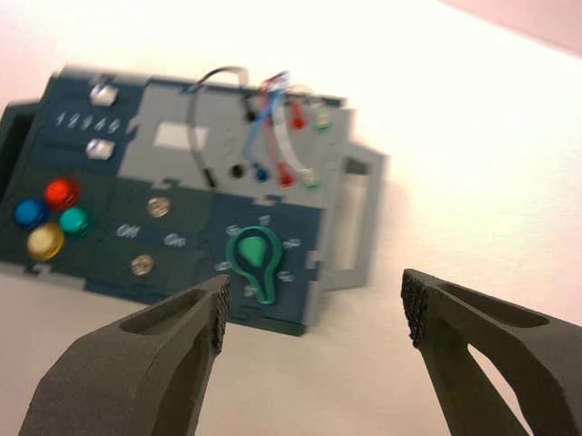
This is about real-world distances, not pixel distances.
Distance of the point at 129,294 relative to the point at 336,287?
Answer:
My estimate is 7.1 inches.
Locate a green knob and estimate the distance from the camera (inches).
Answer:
254,259, 12.3 inches
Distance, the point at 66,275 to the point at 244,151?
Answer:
approx 7.7 inches
